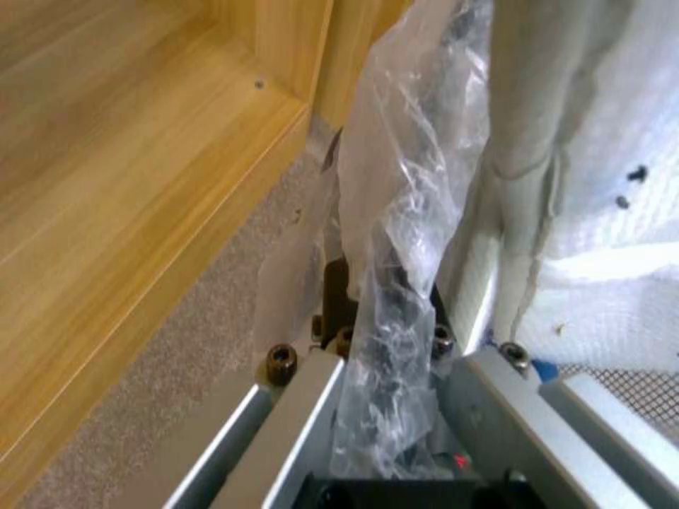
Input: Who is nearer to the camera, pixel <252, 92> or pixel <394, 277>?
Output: pixel <394, 277>
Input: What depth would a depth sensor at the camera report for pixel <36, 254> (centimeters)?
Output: around 36.9 cm
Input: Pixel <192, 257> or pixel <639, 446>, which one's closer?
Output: pixel <639, 446>
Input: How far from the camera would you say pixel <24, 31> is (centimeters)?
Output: around 46.6 cm
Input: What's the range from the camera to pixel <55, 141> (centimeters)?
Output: around 41.9 cm
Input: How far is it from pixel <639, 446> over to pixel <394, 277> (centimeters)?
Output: around 5.8 cm
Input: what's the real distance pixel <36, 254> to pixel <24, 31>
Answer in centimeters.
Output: around 26.8 cm
